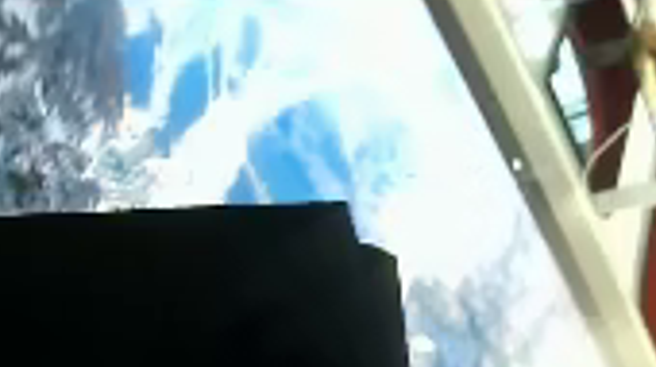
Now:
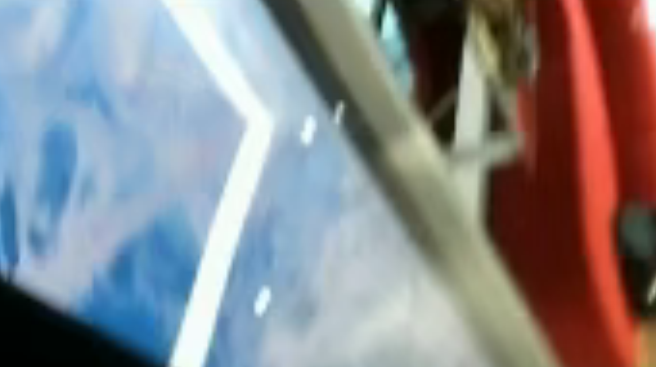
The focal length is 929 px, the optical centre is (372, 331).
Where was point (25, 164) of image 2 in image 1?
[220, 35]
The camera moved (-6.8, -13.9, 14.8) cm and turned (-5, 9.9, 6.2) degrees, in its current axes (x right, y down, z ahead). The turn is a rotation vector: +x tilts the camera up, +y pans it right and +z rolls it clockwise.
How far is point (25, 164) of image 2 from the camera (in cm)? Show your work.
Match in image 1: (220, 35)
Lens distortion: small
Without the rotation = (220, 35) rotated by (5, -9.9, -6.2) degrees = (2, -45)
Shift in y = -45 - 164 = -209 px
Pixels from centre = -45 - 331 = -376 px
Depth = (focal length * move down - pixels from centre * move ahead) / shift = (929 * (-13.9) - (-376) * 14.8) / (-209) = (-12913.1 - (-5564.8)) / (-209) = -7348.3 / (-209) = 35.2 cm
